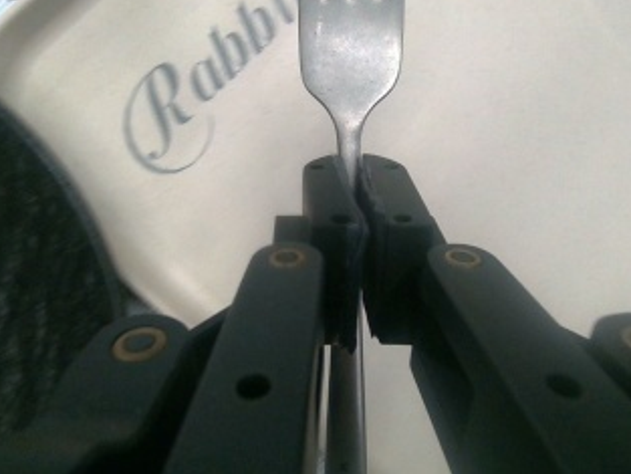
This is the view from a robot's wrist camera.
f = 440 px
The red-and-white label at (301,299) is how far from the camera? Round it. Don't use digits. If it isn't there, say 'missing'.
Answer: missing
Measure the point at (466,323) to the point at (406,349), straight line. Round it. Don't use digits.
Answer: ten centimetres
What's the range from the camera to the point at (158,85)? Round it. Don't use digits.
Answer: fifteen centimetres
